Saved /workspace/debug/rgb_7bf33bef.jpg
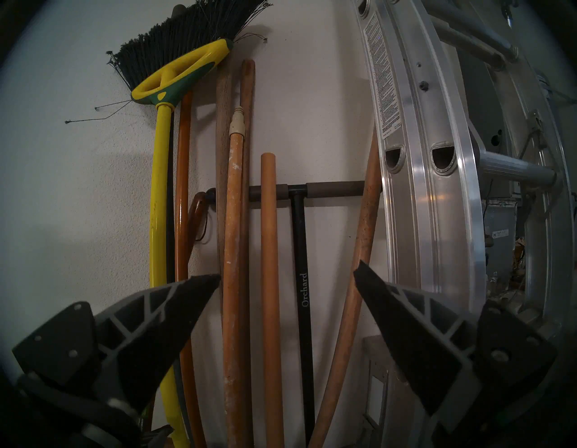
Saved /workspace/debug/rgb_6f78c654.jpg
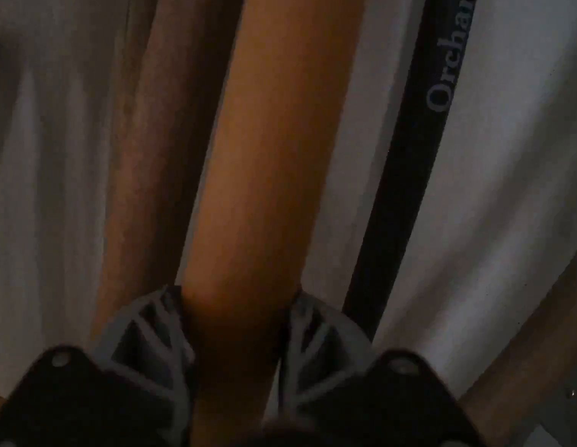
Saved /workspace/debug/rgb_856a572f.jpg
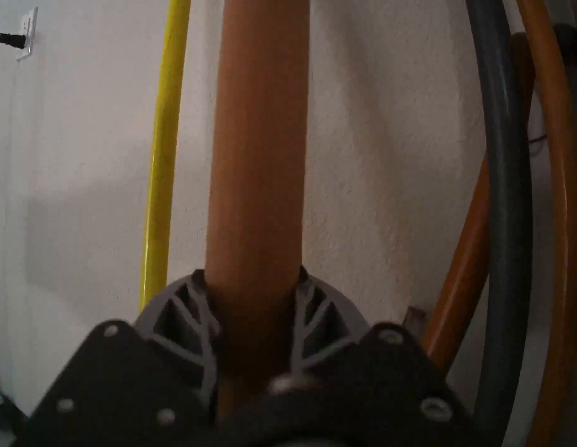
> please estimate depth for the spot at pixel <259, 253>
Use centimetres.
9 centimeters.
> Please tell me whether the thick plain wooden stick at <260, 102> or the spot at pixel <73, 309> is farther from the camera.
The spot at pixel <73, 309>.
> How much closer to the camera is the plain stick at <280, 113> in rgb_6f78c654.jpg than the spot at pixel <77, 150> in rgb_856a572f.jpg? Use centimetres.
37 centimeters.
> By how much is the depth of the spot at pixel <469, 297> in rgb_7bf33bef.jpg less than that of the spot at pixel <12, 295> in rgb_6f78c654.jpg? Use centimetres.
13 centimeters.
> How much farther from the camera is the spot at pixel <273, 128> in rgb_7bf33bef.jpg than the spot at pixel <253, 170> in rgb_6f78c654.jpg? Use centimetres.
41 centimeters.
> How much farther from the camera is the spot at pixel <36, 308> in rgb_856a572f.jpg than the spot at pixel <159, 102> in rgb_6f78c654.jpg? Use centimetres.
44 centimeters.
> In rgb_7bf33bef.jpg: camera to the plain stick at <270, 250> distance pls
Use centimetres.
40 centimeters.
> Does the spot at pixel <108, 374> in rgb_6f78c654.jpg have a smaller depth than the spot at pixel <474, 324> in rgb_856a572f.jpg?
Yes.
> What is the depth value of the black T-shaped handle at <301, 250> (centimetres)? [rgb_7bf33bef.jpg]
51 centimeters.
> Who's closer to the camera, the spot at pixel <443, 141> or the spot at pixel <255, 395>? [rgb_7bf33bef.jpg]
The spot at pixel <443, 141>.
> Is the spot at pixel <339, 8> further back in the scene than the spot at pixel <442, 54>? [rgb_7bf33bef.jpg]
Yes.
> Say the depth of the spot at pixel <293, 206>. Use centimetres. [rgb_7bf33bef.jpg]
49 centimeters.
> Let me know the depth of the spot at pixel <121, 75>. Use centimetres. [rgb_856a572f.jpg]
41 centimeters.
